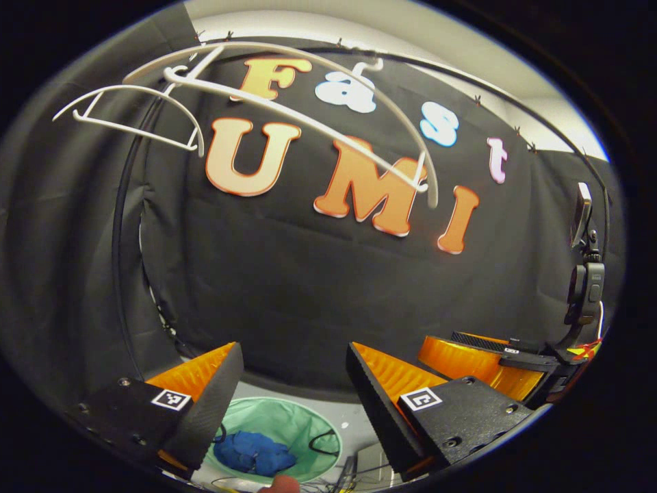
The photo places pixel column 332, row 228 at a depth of 71 cm.
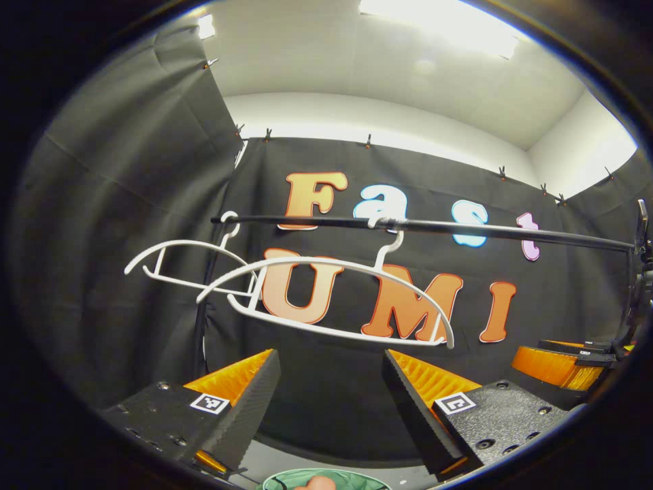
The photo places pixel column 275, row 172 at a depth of 90 cm.
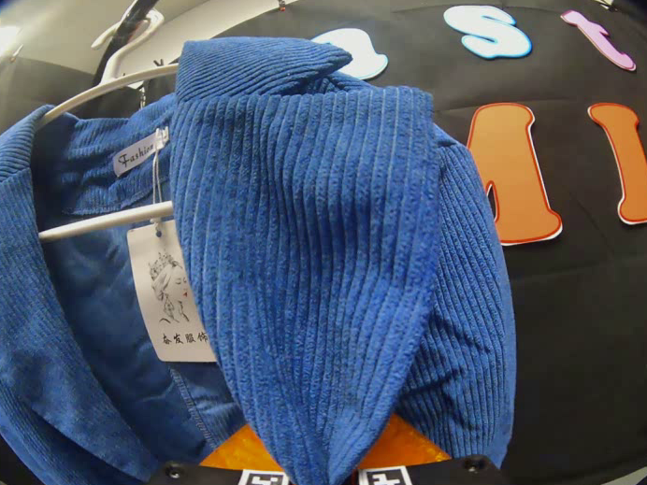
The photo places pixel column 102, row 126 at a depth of 18 cm.
